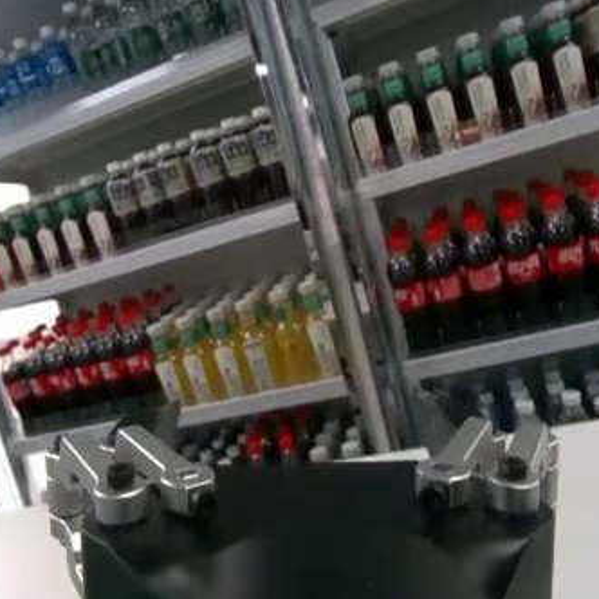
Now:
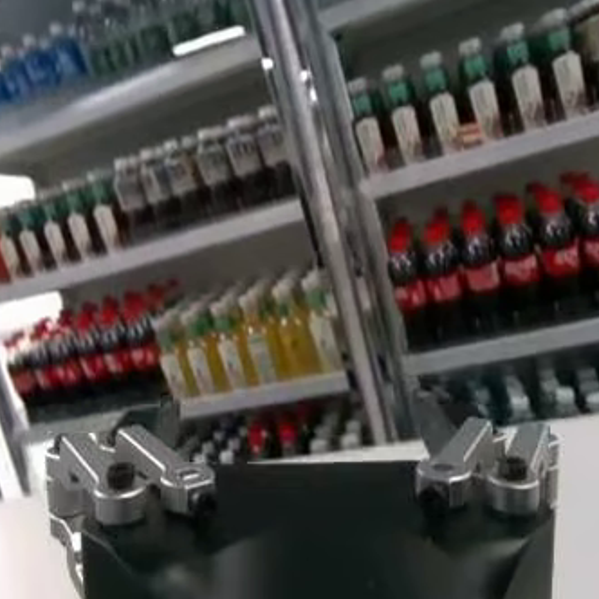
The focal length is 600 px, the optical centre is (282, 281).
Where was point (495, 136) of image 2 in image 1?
[494, 132]
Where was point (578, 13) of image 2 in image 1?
[578, 4]
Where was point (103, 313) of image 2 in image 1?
[99, 320]
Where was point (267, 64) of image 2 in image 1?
[260, 63]
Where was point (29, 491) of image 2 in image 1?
[27, 501]
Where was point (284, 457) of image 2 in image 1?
[283, 463]
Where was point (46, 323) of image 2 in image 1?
[41, 331]
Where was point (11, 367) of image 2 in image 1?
[6, 376]
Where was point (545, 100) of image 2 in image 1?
[546, 94]
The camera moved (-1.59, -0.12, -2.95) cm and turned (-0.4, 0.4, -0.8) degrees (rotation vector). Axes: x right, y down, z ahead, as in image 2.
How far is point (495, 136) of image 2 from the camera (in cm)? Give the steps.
Same point in image 1: (494, 132)
Lens distortion: small
With the camera's turn undone = (494, 132) rotated by (0.4, -0.4, 0.8) degrees = (492, 131)
Shift in y = 131 − 136 = -5 px, too small to triangulate
Depth ≈ 111.0 cm
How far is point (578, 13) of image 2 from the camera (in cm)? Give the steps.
Same point in image 1: (578, 4)
Lens distortion: small
With the camera's turn undone = (578, 4) rotated by (0.4, -0.4, 0.8) degrees = (578, 4)
Shift in y = 4 − 13 = -9 px, too small to triangulate
Depth ≈ 105.6 cm
